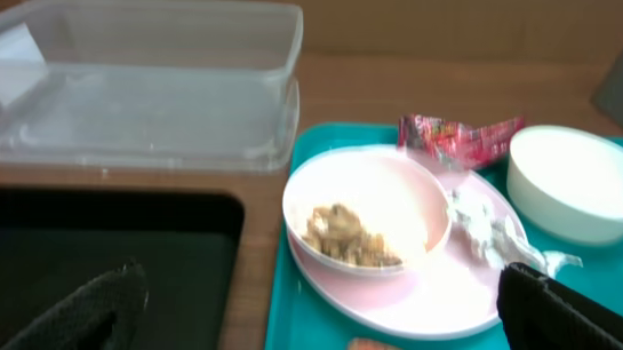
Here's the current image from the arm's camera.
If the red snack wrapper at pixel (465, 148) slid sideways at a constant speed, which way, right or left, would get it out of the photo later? Left
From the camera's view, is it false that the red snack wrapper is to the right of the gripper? No
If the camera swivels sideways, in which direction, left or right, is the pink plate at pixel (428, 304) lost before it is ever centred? Left
